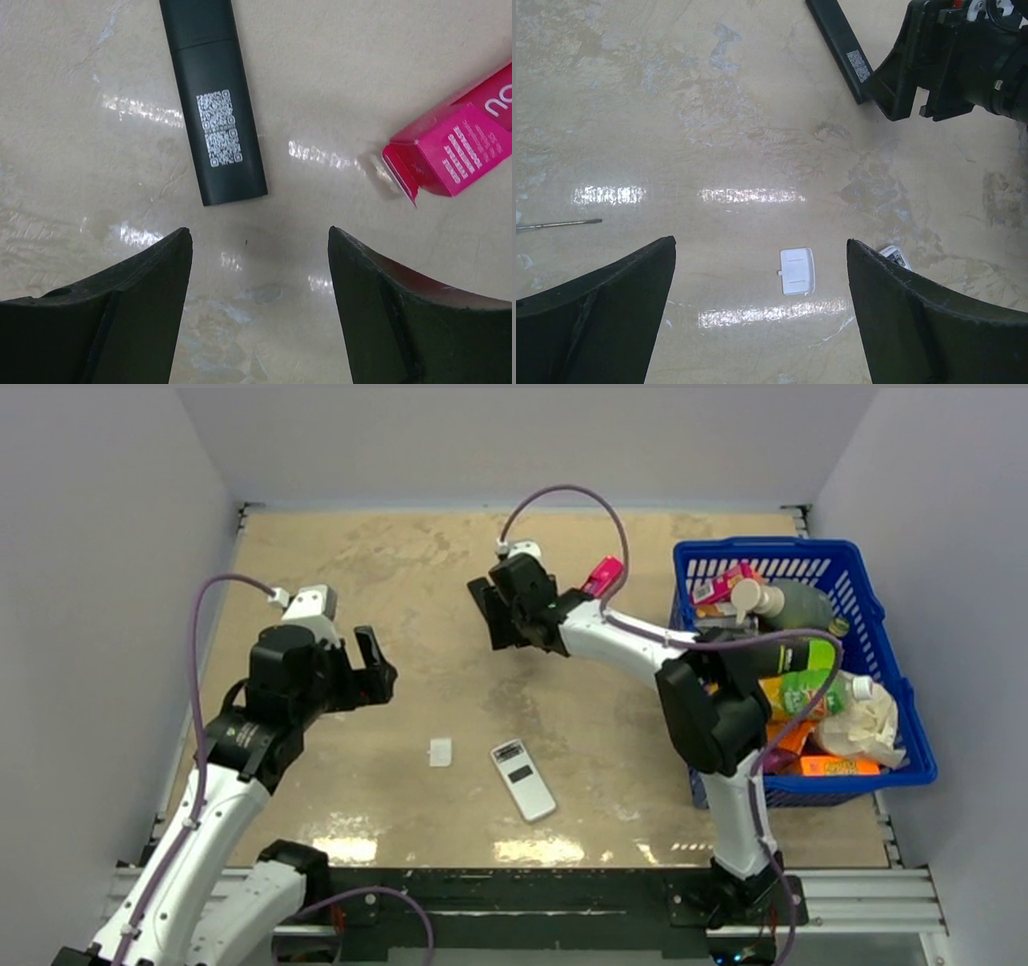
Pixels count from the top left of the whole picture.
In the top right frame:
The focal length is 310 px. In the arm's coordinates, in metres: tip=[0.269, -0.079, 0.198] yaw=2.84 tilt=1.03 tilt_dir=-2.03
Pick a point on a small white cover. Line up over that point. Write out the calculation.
Small white cover: at (798, 271)
Going straight down, the gripper lands at: (719, 246)
Gap right in the picture ≈ 0.086 m
Gap up in the picture ≈ -0.027 m
Picture right, in the arm's axes = (cos(yaw), sin(yaw)) = (cos(2.84), sin(2.84)) = (-0.955, 0.297)
Picture up, in the arm's axes = (-sin(yaw), cos(yaw)) = (-0.297, -0.955)
Move = gap right × picture right + gap up × picture up = 0.086 × (-0.955, 0.297) + (-0.027) × (-0.297, -0.955) = (-0.074, 0.051) m
Goal = tip + move = (0.269, -0.079) + (-0.074, 0.051) = (0.195, -0.028) m
Distance to move = √((-0.074)² + 0.051²) = 0.090 m
Lined up before moving (within 0.02 m)? 0.090 ≥ 0.02, so no
